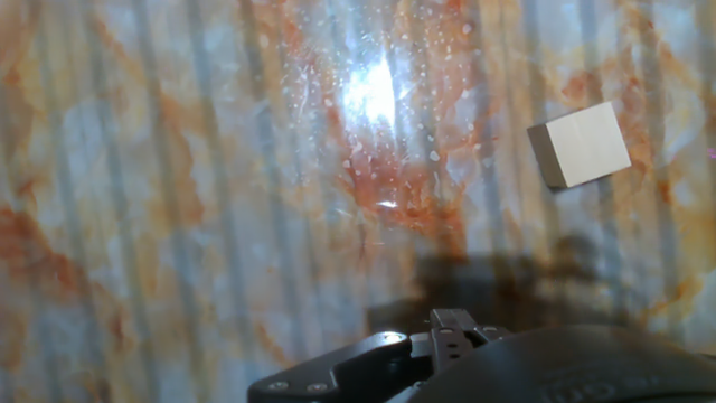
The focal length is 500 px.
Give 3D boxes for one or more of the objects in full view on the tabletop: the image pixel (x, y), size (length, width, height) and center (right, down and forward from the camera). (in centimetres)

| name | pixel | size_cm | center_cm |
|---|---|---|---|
| white cube block | [586, 144] | [5.5, 5.0, 4.9] | [16.6, -4.2, 39.0] |

